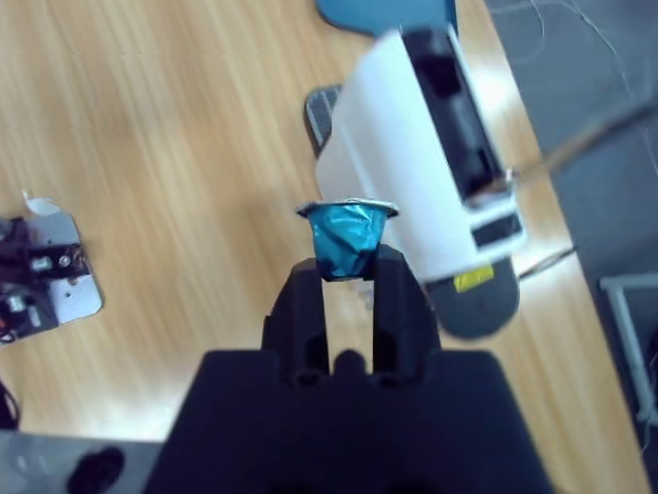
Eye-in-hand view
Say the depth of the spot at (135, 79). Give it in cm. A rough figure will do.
approx. 42 centimetres

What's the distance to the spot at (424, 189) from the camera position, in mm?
approx. 275 millimetres

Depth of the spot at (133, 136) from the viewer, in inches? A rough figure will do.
approx. 16 inches

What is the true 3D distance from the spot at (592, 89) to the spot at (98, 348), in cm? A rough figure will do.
approx. 243 centimetres

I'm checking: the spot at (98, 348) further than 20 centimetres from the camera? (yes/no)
yes

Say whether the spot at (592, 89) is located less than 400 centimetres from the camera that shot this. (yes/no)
yes

